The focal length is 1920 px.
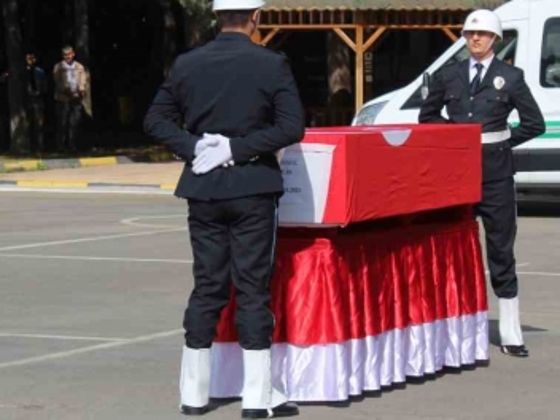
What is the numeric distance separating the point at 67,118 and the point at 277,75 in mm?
29447

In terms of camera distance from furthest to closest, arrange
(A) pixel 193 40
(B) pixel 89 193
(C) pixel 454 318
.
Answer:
1. (A) pixel 193 40
2. (B) pixel 89 193
3. (C) pixel 454 318

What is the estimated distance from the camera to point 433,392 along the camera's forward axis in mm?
9879

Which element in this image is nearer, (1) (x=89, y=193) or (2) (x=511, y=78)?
(2) (x=511, y=78)

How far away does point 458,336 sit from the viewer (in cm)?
1056

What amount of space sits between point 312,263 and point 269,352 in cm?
58

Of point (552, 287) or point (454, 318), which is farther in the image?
point (552, 287)

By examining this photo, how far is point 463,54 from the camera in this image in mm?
21944

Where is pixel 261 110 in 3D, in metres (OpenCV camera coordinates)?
(-0.08, -0.46, 8.86)

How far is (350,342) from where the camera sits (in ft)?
31.1

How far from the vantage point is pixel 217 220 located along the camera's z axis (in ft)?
29.2

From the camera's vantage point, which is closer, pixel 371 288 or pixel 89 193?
pixel 371 288

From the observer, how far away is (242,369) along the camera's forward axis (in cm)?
941

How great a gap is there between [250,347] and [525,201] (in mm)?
15085

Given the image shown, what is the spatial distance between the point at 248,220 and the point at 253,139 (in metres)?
0.37

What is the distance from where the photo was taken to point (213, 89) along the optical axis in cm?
887

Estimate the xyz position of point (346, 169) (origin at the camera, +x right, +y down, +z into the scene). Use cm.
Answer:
(32, -20, 927)

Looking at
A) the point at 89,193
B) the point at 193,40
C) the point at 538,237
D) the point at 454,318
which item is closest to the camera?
the point at 454,318

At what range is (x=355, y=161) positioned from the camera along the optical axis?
9410 millimetres

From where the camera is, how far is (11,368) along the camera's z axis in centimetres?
1054

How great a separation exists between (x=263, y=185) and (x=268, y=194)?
0.20 feet

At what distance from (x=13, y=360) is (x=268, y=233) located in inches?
99.8

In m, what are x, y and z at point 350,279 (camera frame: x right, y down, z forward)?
(0.35, 0.34, 9.53)
